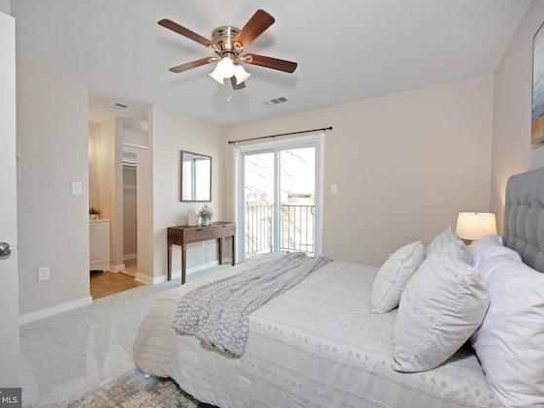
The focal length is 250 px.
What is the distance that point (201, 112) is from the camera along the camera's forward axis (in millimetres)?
3778

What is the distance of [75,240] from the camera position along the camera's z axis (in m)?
2.69

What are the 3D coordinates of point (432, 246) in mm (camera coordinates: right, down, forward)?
(1071, 285, 1729)

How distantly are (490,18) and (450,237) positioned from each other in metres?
1.59

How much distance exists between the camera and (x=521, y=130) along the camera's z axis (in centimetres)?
189

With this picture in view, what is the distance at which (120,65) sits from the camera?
241cm

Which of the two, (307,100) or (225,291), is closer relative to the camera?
(225,291)

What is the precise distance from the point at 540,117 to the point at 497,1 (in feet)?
2.81

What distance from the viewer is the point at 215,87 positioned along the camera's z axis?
2949 mm

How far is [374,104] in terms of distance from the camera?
3.27 meters

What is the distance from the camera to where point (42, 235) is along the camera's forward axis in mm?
2442

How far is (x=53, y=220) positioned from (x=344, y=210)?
11.0 ft

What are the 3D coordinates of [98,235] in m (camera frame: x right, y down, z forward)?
(-2.65, 0.49, 3.78)

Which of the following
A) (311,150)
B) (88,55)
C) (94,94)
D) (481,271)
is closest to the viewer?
(481,271)

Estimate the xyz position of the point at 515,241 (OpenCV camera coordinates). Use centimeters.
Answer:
(142, 22, 153)

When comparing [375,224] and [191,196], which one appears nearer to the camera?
[375,224]

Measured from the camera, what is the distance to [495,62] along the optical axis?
2427 millimetres

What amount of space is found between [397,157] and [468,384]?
2.69m

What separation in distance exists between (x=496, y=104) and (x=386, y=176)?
1.20 metres

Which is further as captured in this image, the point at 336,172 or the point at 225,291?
the point at 336,172

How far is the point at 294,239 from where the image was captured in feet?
13.8

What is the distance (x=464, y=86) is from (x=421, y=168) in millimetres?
921

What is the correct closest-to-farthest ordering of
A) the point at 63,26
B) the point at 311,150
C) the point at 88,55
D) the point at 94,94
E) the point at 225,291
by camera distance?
the point at 225,291, the point at 63,26, the point at 88,55, the point at 94,94, the point at 311,150
